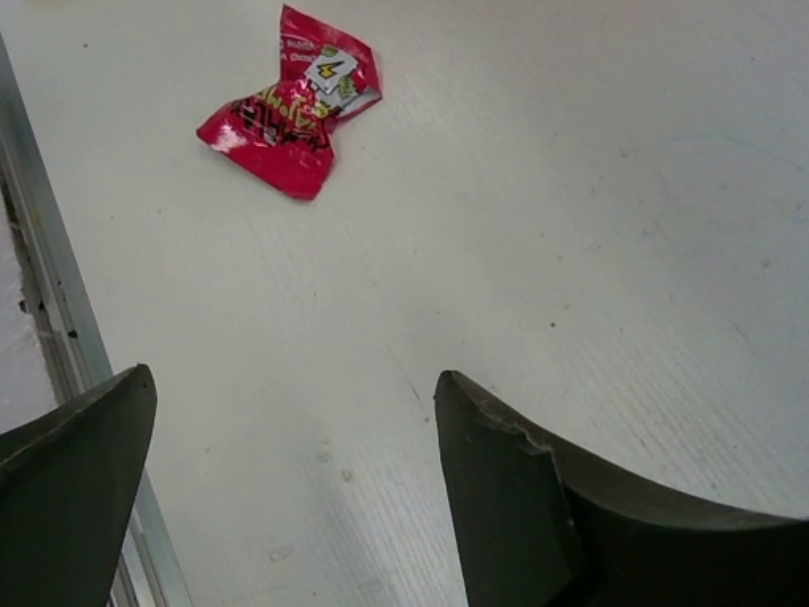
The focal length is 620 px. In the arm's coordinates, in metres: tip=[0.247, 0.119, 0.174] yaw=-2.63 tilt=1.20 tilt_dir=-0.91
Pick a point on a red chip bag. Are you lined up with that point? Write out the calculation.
Red chip bag: pixel (275, 132)
Going straight down, the gripper lands at: (429, 442)
Offset right in the picture ~ -0.078 m
Offset up in the picture ~ 0.177 m
Picture right, in the arm's axes = (cos(yaw), sin(yaw)) = (cos(-2.63), sin(-2.63)) = (-0.872, -0.490)
Picture up, in the arm's axes = (-sin(yaw), cos(yaw)) = (0.490, -0.872)
Move = offset right * picture right + offset up * picture up = -0.078 * (-0.872, -0.490) + 0.177 * (0.490, -0.872) = (0.155, -0.116) m
Goal = tip + move = (0.247, 0.119) + (0.155, -0.116) = (0.402, 0.003) m
Length of the move = sqrt(0.155**2 + (-0.116)**2) = 0.194 m
Lined up (within 0.02 m)? 0.194 >= 0.02, so no
